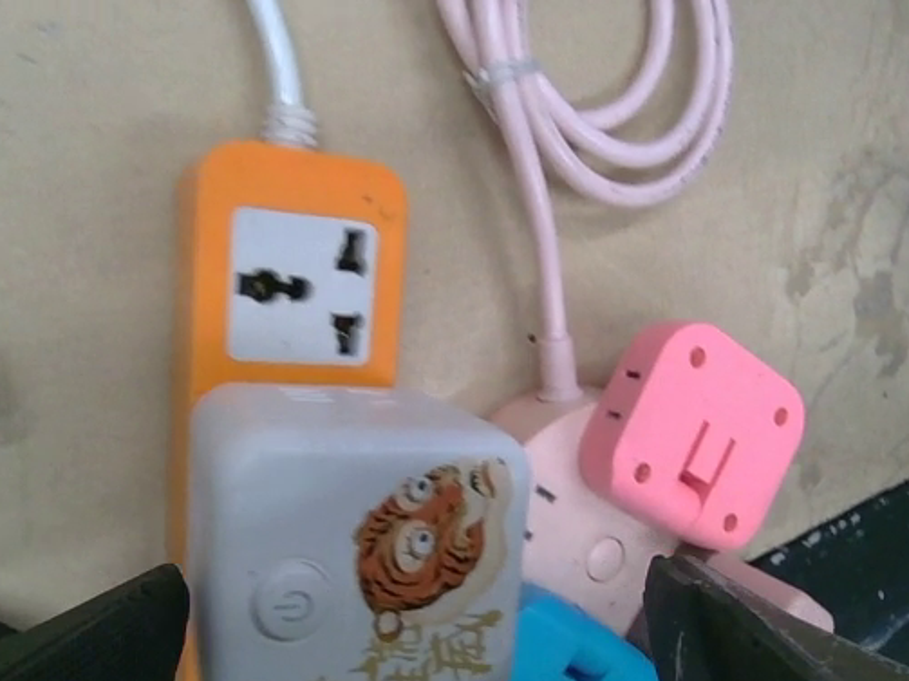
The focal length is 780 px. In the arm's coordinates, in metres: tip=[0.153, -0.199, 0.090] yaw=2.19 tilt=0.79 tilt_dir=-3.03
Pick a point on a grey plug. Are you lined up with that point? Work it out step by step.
Grey plug: pixel (351, 560)
Where the gripper would land if lowered vertically: (427, 567)
Error right in the image ≈ -0.019 m
Error up in the image ≈ 0.008 m
Image right, in the arm's axes = (cos(yaw), sin(yaw)) = (cos(2.19), sin(2.19)) = (-0.580, 0.814)
Image up, in the arm's axes = (-sin(yaw), cos(yaw)) = (-0.814, -0.580)
Move = error right × image right + error up × image up = -0.019 × (-0.580, 0.814) + 0.008 × (-0.814, -0.580) = (0.005, -0.020) m
Goal = tip + move = (0.153, -0.199) + (0.005, -0.020) = (0.158, -0.219) m
Distance to move = √(0.005² + (-0.020)²) = 0.021 m
Lined up (within 0.02 m)? 0.021 ≥ 0.02, so no
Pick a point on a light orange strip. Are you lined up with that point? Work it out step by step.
Light orange strip: pixel (297, 298)
Where the gripper would land if lowered vertically: (427, 567)
Error right in the image ≈ -0.011 m
Error up in the image ≈ 0.050 m
Image right, in the arm's axes = (cos(yaw), sin(yaw)) = (cos(2.19), sin(2.19)) = (-0.580, 0.814)
Image up, in the arm's axes = (-sin(yaw), cos(yaw)) = (-0.814, -0.580)
Move = error right × image right + error up × image up = -0.011 × (-0.580, 0.814) + 0.050 × (-0.814, -0.580) = (-0.034, -0.038) m
Goal = tip + move = (0.153, -0.199) + (-0.034, -0.038) = (0.119, -0.237) m
Distance to move = √((-0.034)² + (-0.038)²) = 0.051 m
Lined up (within 0.02 m)? 0.051 ≥ 0.02, so no
